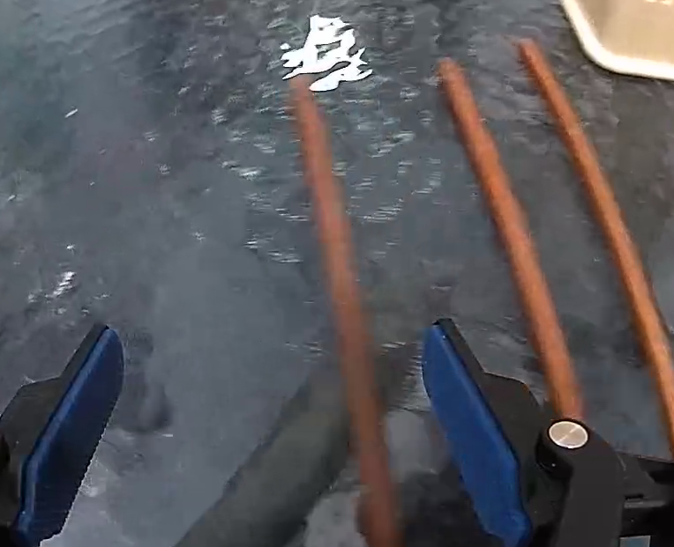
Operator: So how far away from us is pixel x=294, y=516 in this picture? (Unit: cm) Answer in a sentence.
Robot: The camera is separated from pixel x=294, y=516 by 12 centimetres.
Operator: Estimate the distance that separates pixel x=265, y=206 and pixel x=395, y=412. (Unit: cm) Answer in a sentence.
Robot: The distance from pixel x=265, y=206 to pixel x=395, y=412 is 7 centimetres.
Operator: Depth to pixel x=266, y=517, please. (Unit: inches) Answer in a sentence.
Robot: Pixel x=266, y=517 has a depth from the camera of 5 inches.
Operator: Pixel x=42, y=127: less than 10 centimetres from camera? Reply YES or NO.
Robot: NO
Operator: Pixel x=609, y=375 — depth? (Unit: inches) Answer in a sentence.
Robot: The range from the camera to pixel x=609, y=375 is 5 inches.
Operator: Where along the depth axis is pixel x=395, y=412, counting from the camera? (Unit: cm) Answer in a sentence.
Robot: The camera is separated from pixel x=395, y=412 by 13 centimetres.
